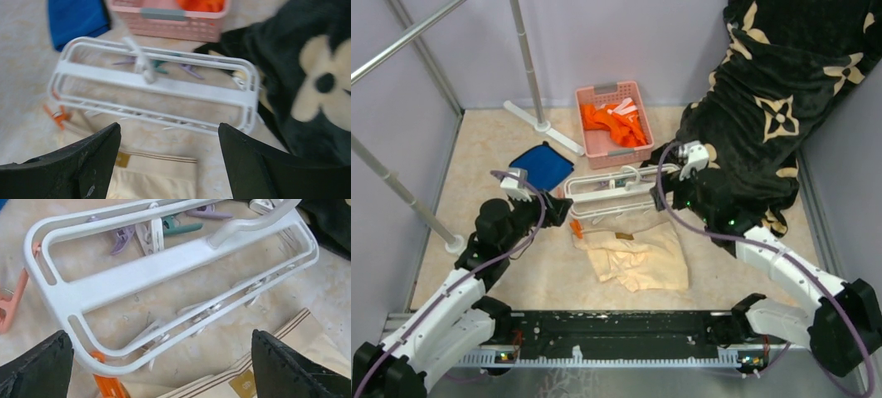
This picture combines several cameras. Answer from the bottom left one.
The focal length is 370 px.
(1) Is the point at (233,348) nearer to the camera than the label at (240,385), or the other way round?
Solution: The label at (240,385)
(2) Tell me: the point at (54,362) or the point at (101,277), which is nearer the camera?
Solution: The point at (54,362)
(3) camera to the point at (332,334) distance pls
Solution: Roughly 45.8 cm
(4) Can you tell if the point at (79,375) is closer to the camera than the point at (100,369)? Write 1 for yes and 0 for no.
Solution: 0
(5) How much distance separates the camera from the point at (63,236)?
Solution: Roughly 28.3 cm
